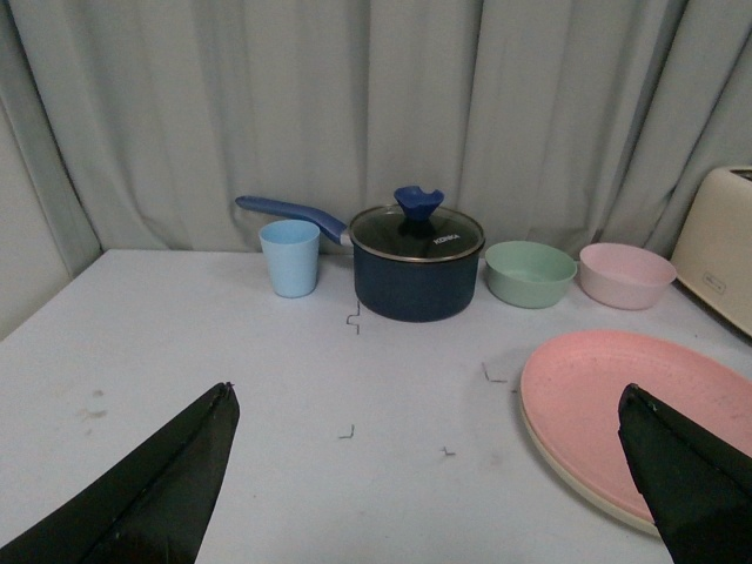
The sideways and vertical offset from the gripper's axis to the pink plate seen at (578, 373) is 19.8 centimeters to the right and 24.3 centimeters down.
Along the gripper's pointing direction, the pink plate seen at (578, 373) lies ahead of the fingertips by 29.1 centimeters.
